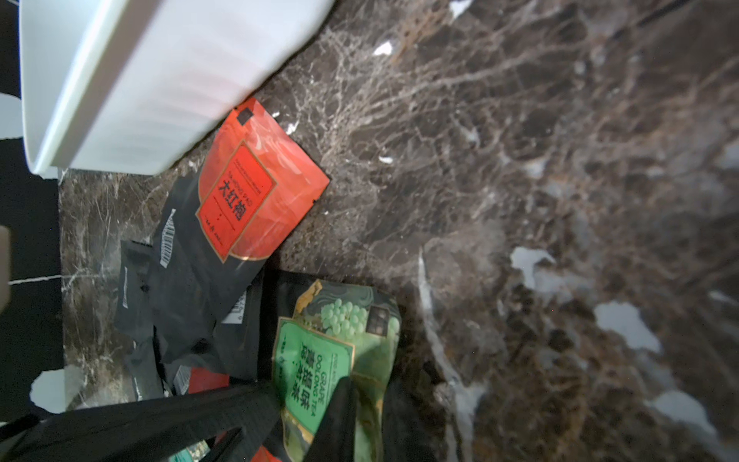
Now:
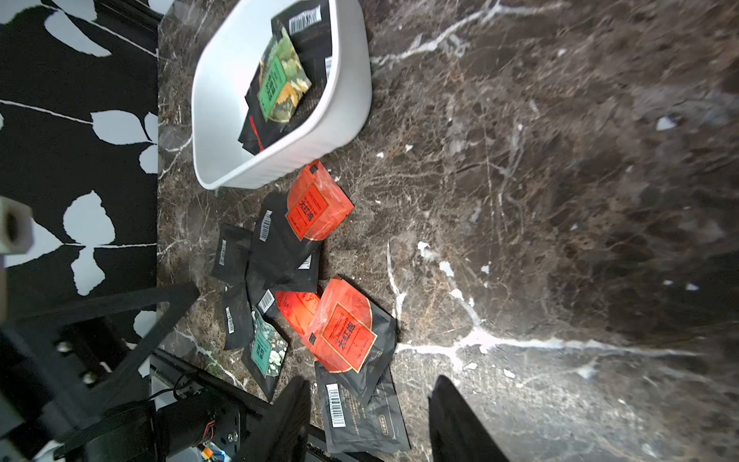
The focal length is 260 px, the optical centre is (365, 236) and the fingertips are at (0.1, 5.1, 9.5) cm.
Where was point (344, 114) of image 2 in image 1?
out of view
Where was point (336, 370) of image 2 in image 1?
out of view
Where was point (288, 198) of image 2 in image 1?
[200, 179]
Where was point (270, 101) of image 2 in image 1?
out of view
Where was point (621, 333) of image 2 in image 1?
out of view
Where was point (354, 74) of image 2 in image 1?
out of view
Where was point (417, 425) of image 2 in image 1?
out of view
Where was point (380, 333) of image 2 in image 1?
out of view
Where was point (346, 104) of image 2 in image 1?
out of view
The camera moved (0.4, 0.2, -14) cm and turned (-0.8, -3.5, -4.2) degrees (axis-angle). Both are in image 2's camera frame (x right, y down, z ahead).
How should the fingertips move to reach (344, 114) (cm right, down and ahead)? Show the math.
Same point in image 1: out of view, so can't triangulate
Estimated depth ≈ 21.4 cm
Right of the camera ≈ -1.7 cm
Down from the camera ≈ -9.4 cm
Offset = (right, down, depth) - fingertips = (-1.7, -9.4, 21.4) - (0.1, 5.1, 9.5) = (-1.8, -14.5, 11.9) cm
If I closed now, would that point be between the fingertips? no
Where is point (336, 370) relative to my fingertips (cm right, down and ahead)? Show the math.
Same point in image 1: out of view, so can't triangulate
Estimated depth ≈ 24.8 cm
Right of the camera ≈ -2.7 cm
Down from the camera ≈ 11.9 cm
Offset = (right, down, depth) - fingertips = (-2.7, 11.9, 24.8) - (0.1, 5.1, 9.5) = (-2.8, 6.8, 15.3) cm
If I closed now, would that point be between the fingertips? no
